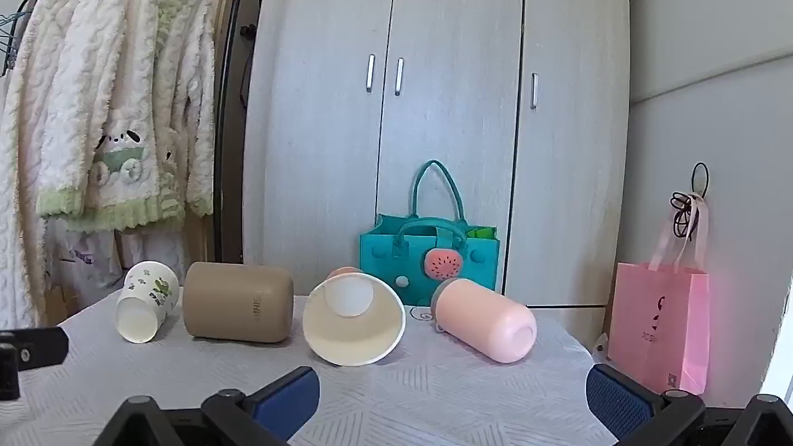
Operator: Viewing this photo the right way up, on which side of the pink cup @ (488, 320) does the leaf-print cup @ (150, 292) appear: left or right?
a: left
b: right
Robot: a: left
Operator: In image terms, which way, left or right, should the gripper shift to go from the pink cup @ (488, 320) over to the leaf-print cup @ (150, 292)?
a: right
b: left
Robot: b: left
